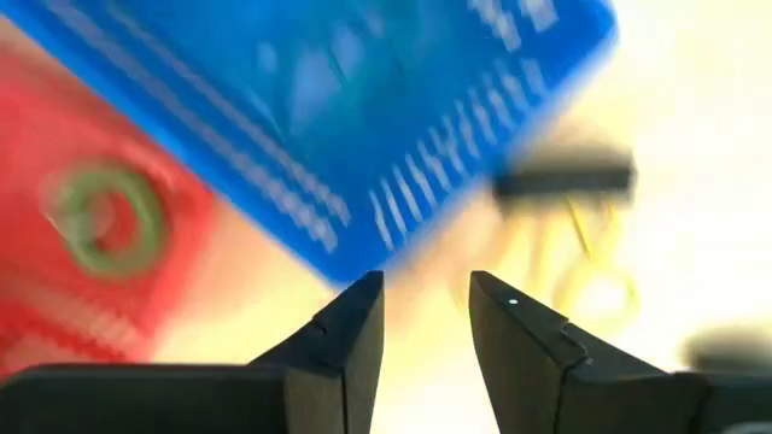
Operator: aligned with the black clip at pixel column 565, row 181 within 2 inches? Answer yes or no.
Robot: No.
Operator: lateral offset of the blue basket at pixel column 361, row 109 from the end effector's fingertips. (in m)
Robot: Left 0.022 metres.
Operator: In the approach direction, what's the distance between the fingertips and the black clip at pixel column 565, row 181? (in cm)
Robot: 6.5 centimetres.
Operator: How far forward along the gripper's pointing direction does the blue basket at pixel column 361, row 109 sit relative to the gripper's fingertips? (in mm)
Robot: 72 millimetres.
